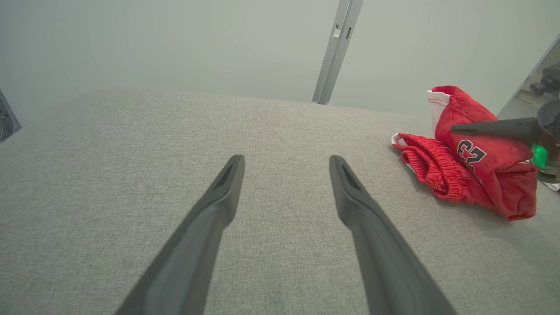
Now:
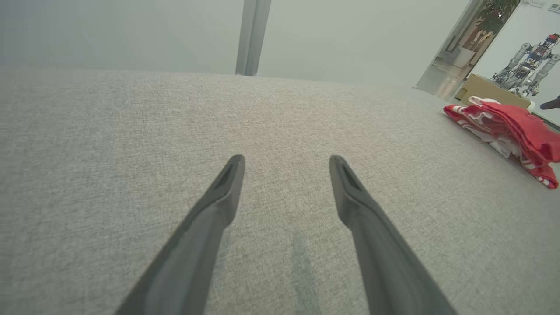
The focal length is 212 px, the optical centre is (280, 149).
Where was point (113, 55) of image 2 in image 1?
[231, 84]
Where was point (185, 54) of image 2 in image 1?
[277, 85]
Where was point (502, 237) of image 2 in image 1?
[507, 233]
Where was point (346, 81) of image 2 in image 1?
[412, 112]
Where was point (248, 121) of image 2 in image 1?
[327, 133]
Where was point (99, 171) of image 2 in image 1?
[258, 146]
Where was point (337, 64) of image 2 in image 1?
[403, 97]
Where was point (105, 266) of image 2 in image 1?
[268, 180]
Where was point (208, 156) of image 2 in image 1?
[306, 147]
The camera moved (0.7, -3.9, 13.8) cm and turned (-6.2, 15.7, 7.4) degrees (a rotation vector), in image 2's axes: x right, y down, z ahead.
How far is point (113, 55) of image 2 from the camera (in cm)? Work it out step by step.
In image 1: (231, 84)
Lens distortion: too large to triangulate
Depth ~ 45.7 cm
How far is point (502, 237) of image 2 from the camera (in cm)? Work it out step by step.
In image 1: (507, 233)
Lens distortion: too large to triangulate
Depth ~ 18.4 cm
